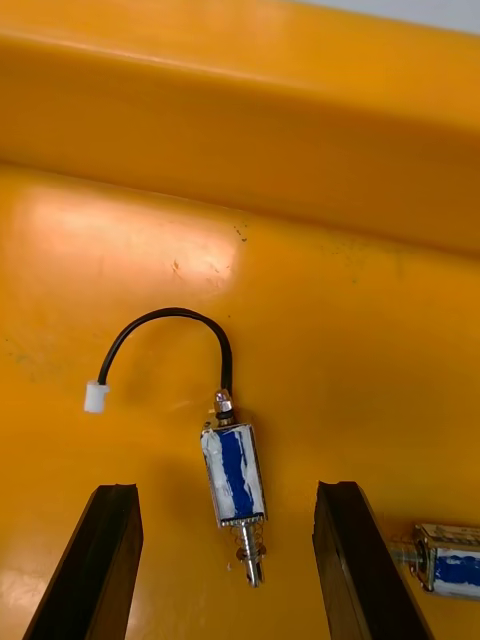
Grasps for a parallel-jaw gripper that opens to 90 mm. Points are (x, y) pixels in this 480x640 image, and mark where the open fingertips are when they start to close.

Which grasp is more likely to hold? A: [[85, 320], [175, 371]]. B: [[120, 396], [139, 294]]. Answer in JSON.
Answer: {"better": "A", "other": "slips"}

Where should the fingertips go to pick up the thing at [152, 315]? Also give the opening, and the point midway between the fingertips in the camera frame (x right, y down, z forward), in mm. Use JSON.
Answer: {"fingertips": [[52, 345], [194, 374]], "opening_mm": 47, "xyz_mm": [-34, 16, 125]}

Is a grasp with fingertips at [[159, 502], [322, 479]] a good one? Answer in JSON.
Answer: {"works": true}

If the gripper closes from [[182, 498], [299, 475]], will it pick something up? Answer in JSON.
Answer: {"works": true}

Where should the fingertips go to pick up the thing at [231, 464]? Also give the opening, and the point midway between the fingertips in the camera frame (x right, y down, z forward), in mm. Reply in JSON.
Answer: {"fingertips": [[180, 493], [298, 471]], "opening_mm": 39, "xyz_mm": [3, 55, 126]}

